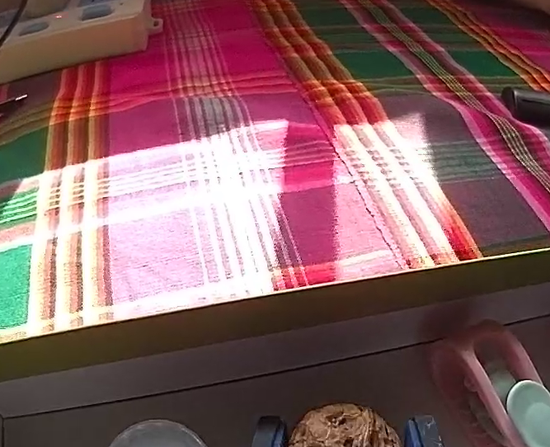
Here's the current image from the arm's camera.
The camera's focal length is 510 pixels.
What distance separates the spot at (16,406) from the camera? No need to be exact. 12 cm
Of the spot at (119,146) and the spot at (505,49), which has the smaller depth? the spot at (119,146)
Range to the spot at (143,432)? No need to be exact. 11 cm
